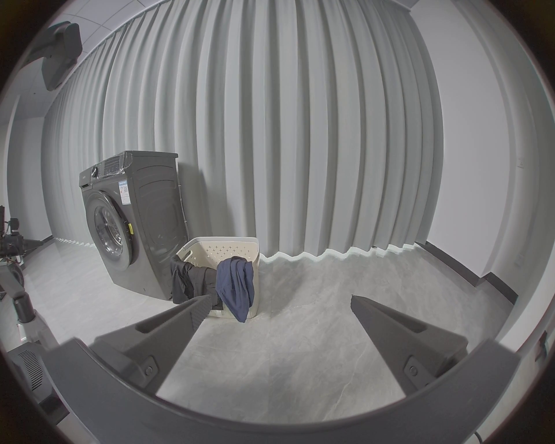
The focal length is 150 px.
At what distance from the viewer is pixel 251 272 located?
54.2cm

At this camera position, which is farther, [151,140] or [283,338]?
[151,140]

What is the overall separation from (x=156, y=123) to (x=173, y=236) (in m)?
0.904

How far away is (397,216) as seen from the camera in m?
1.131

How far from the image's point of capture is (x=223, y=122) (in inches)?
36.64

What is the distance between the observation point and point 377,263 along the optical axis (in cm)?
108.2

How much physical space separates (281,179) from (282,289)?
2.440 feet

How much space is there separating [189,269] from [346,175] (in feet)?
3.697

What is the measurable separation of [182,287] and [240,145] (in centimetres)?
87.8

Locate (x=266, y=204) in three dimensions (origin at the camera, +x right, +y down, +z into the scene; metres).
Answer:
(-0.075, -0.120, 1.042)

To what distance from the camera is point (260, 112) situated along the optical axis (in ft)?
2.841

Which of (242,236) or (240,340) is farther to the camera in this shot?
(242,236)

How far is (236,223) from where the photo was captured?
1141 millimetres

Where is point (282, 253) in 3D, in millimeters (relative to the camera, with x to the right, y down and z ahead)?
(42, 265, 1249)

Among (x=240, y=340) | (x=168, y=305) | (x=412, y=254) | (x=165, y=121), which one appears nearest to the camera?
(x=240, y=340)

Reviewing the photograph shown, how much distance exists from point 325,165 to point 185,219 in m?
1.040

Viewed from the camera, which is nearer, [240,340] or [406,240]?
[240,340]

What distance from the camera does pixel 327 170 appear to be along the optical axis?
0.974m

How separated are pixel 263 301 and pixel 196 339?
0.407 m

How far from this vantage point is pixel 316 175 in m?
1.019

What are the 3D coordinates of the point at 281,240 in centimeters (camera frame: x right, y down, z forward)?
(3.4, 14.8, 120.8)

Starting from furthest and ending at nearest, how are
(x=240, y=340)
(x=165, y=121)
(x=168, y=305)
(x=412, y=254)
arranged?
(x=412, y=254), (x=165, y=121), (x=168, y=305), (x=240, y=340)

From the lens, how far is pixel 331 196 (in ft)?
3.528
